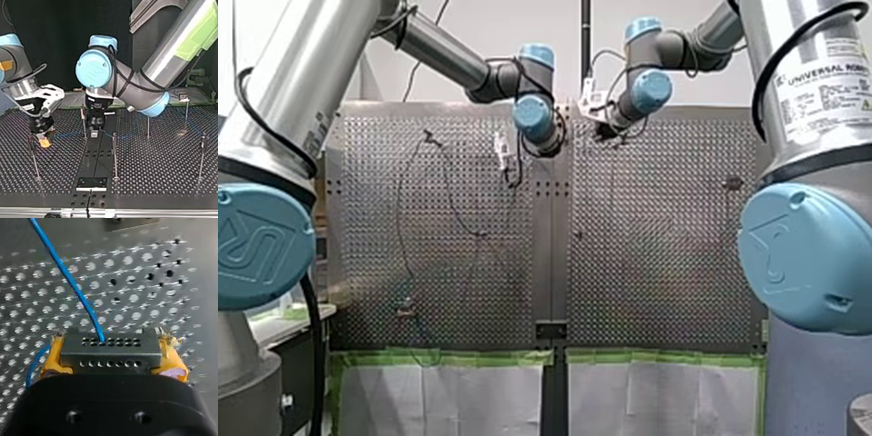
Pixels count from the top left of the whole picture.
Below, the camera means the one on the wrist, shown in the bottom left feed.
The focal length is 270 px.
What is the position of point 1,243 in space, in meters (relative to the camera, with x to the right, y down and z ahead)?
(-0.125, -0.098, 0.324)

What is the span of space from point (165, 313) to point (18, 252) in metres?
0.19

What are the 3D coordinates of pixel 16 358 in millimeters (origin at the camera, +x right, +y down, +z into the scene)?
(-124, 42, 364)

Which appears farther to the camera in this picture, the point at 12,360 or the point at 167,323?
the point at 12,360

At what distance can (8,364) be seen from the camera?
14.51 inches

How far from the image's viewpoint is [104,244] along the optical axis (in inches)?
12.15

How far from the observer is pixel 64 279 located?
1.068 feet

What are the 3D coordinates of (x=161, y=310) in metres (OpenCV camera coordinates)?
(0.061, -0.020, 0.320)

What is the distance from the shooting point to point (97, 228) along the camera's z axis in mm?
305

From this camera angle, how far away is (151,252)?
30.4 centimetres

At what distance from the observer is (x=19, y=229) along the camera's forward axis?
317 millimetres

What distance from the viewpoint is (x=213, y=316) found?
313 mm

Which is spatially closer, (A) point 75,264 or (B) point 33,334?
(A) point 75,264

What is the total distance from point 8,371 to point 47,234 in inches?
7.34

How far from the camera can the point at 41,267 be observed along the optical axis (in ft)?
1.07

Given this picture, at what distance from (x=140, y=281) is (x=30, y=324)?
0.15m

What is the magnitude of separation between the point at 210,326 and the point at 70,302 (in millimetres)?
168

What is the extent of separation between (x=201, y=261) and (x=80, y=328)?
15.9 centimetres

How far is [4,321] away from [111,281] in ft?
0.48

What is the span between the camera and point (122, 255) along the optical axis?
309 mm

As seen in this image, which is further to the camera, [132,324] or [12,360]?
[12,360]
